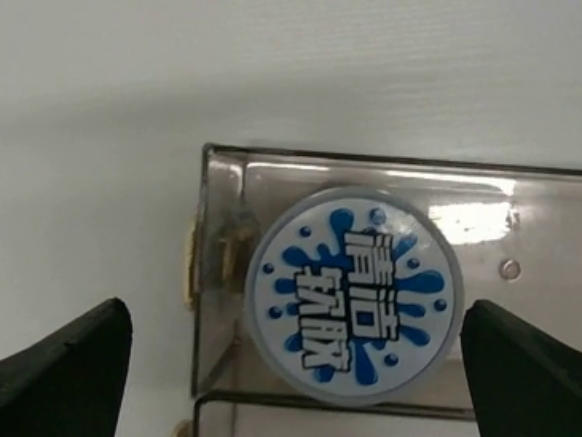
Range to the spot at pixel (98, 367) in mm?
=> 125 mm
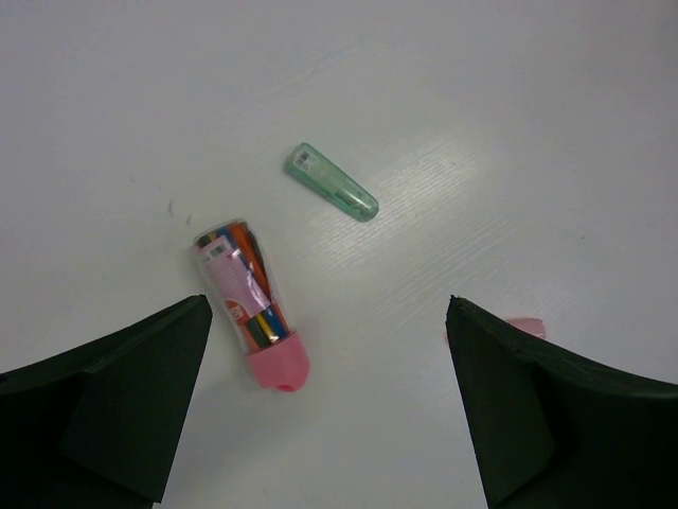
Range to the spot at pixel (537, 418) in mm?
=> 81 mm
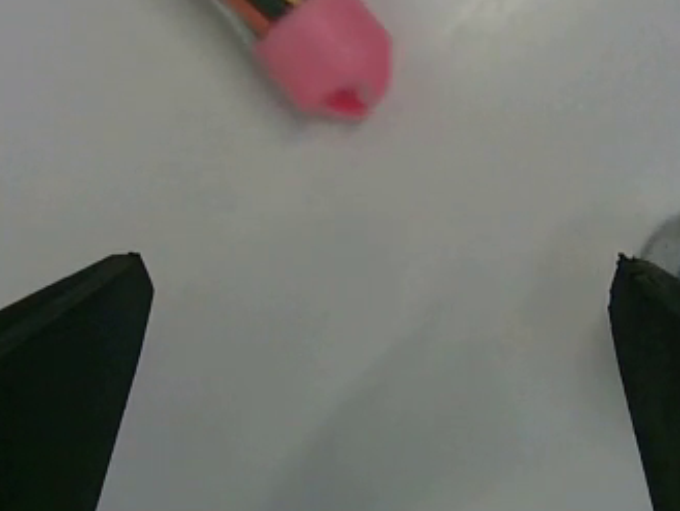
Range to the spot at pixel (445, 267) in mm?
=> 315 mm
